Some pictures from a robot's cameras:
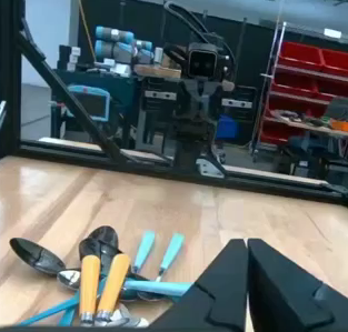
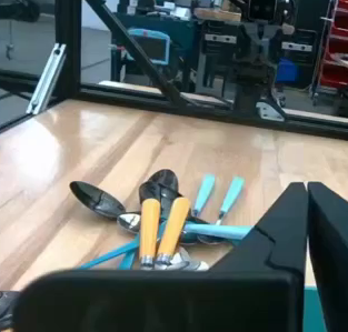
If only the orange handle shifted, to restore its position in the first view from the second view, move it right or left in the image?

left

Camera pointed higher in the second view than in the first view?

no

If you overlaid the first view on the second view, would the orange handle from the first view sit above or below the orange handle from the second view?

below

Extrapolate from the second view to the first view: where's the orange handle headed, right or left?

left

